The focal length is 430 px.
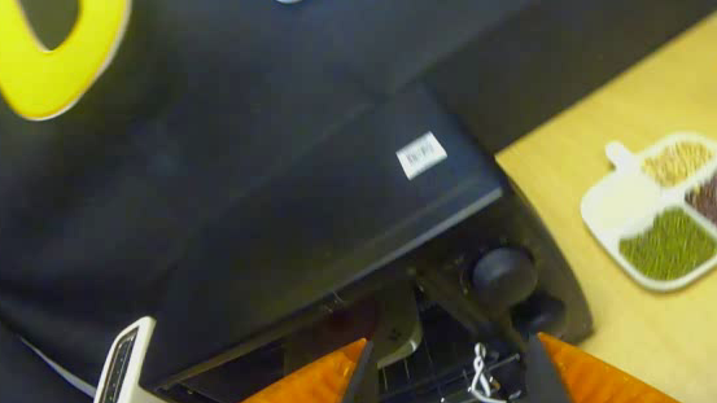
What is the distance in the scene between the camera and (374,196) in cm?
28.2

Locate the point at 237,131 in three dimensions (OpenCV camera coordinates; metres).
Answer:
(-0.155, -0.096, 0.503)

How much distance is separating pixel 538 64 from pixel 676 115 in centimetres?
19.6

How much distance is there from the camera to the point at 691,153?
0.313m

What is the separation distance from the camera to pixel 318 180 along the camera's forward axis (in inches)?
14.37

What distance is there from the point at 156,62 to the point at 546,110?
0.521 metres

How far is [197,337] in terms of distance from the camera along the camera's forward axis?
0.987ft

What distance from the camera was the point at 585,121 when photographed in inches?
19.23

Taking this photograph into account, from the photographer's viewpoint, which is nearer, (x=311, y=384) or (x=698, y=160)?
(x=311, y=384)

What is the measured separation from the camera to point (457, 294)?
0.231m

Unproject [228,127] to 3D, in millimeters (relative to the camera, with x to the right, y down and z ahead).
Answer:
(-166, -101, 500)

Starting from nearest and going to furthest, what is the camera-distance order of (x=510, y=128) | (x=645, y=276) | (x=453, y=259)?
(x=453, y=259) < (x=645, y=276) < (x=510, y=128)

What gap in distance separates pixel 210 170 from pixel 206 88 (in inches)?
4.83

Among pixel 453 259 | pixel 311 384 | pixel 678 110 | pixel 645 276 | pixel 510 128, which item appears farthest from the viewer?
pixel 510 128

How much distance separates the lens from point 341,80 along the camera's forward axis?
0.479 metres

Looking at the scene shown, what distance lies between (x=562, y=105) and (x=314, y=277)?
1.483ft

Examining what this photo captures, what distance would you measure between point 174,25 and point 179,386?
0.436m

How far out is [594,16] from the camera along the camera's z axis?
43.3 cm

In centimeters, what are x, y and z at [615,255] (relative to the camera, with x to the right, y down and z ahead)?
(22.0, 5.8, 30.9)

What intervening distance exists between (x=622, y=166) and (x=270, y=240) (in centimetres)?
35.3

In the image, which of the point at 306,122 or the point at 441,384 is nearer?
the point at 441,384

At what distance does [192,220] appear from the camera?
0.569 meters
